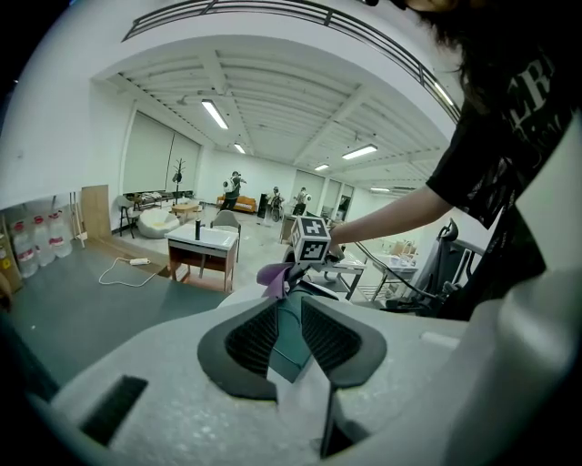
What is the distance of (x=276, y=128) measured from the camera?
9.847 ft

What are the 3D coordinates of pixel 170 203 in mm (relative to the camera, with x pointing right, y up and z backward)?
(-3525, 777, -3223)

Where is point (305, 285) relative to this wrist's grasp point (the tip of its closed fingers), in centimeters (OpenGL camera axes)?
(3.7, -12.6, -31.5)

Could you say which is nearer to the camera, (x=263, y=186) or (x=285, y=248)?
(x=285, y=248)

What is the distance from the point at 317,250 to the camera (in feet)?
0.93

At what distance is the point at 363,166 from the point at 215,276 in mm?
4713

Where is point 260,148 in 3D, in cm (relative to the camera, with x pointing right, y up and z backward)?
(-117.0, 311.1, -475.3)

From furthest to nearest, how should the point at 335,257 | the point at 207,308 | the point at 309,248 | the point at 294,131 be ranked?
the point at 294,131 → the point at 207,308 → the point at 335,257 → the point at 309,248

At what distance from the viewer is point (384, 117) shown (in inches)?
62.16

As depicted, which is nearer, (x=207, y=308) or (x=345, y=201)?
(x=207, y=308)

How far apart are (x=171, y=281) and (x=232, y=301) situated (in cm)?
121.4

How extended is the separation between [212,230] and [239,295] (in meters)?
1.13

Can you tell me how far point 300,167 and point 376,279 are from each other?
4400mm

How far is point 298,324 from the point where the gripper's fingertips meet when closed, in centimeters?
23.4

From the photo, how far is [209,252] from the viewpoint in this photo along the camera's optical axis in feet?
3.54

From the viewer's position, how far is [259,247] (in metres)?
3.03

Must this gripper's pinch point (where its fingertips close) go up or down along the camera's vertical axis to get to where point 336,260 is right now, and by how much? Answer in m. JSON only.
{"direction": "down", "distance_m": 0.030}

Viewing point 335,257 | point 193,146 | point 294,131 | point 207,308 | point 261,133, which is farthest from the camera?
point 193,146

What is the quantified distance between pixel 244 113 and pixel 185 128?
2315 mm

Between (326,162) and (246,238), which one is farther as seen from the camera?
(326,162)

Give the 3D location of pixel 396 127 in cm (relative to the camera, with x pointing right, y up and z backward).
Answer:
(180.2, 174.2, -166.6)

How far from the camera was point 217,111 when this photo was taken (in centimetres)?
189.9

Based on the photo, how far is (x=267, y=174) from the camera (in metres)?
5.19

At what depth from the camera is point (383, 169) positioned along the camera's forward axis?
138.49 inches

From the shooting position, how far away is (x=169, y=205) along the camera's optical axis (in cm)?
308.8

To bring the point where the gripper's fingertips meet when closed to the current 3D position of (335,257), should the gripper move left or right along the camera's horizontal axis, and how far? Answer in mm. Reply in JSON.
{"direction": "right", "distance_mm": 110}

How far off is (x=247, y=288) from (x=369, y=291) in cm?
215.3
